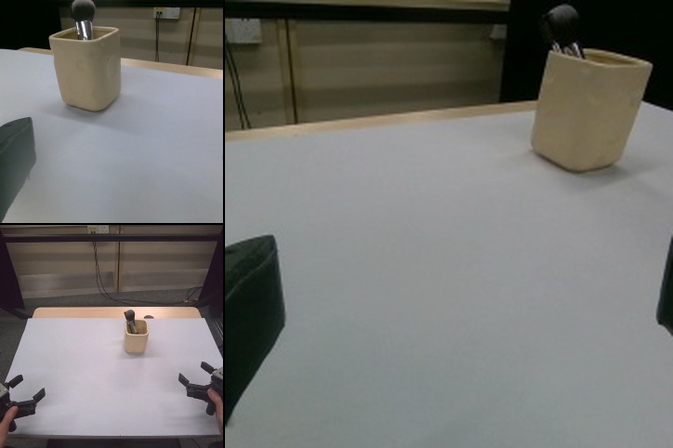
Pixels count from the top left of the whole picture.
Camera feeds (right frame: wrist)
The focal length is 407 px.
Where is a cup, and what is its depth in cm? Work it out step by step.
Position in the image: (590, 111)
Edge pixels: (539, 98), (635, 122)
Apparent size = sqrt((635 - 539)^2 + (122 - 98)^2) = 99 px
Real size ≈ 9.9 cm
Distance = focal length * real size / apparent size = 407 * 9.9 / 99 = 40.7 cm
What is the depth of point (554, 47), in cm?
40.6
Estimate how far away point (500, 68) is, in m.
1.891
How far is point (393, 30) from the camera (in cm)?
154.7
